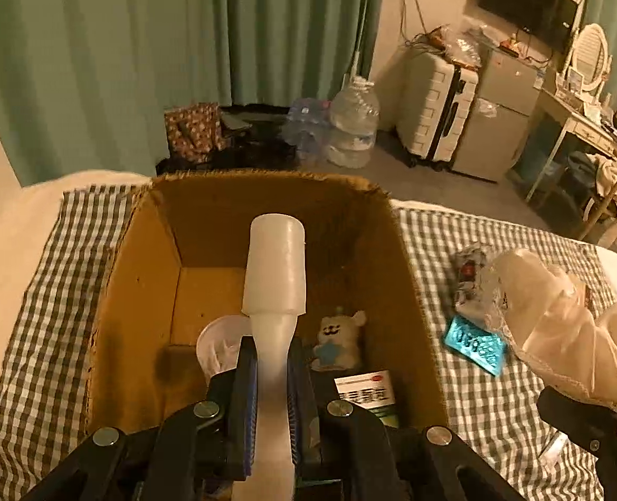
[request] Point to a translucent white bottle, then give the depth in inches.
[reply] (274, 272), 5 inches
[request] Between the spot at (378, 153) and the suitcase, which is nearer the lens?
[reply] the suitcase
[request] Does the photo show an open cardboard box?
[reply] yep
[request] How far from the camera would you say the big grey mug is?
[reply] no big grey mug in view
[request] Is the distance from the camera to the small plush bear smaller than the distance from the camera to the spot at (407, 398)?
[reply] nope
